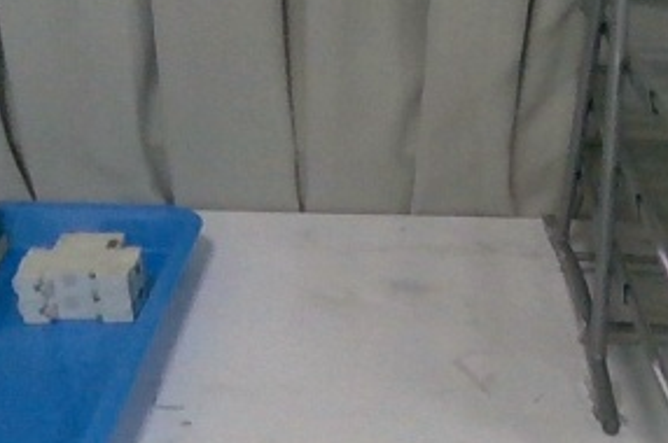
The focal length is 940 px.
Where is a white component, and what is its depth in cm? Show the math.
Location: (85, 276)
Edges: (14, 279), (143, 276)
Span in the image = √((143 - 14)² + (279 - 276)²) = 129 px
True span ≈ 8.1 cm
Depth = focal length × true span / span in the image = 940 × 8.1 / 129 = 59.0 cm
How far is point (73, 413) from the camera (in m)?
0.531
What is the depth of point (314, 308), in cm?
64.0
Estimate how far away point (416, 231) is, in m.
0.740
